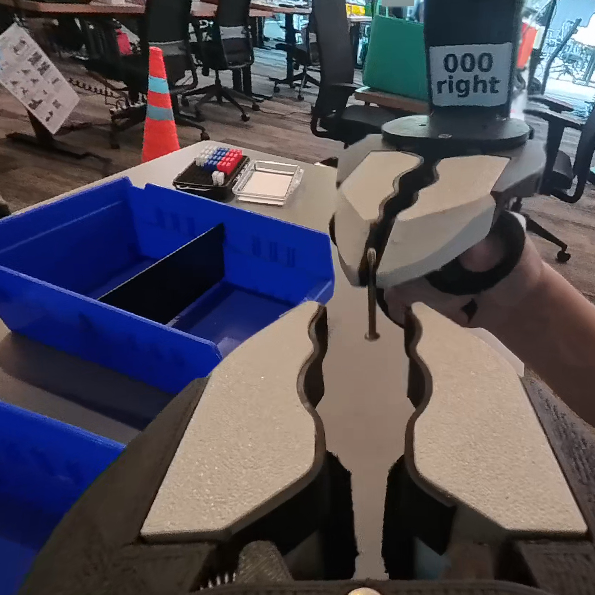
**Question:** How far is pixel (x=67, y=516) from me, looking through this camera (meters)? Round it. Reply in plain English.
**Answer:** The camera is separated from pixel (x=67, y=516) by 0.07 m.

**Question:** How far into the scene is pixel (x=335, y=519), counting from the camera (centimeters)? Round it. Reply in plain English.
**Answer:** In camera coordinates, pixel (x=335, y=519) has a depth of 30 cm.

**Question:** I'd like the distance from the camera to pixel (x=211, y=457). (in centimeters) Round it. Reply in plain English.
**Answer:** The distance from the camera to pixel (x=211, y=457) is 8 cm.

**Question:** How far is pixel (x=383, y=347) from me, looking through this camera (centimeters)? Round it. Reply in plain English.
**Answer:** Relative to the camera, pixel (x=383, y=347) sits at a depth of 46 cm.

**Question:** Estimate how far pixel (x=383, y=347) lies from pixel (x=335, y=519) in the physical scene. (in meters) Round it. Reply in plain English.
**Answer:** A string stretched from pixel (x=335, y=519) to pixel (x=383, y=347) would measure 0.21 m.

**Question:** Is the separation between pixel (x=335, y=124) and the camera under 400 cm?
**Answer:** Yes.

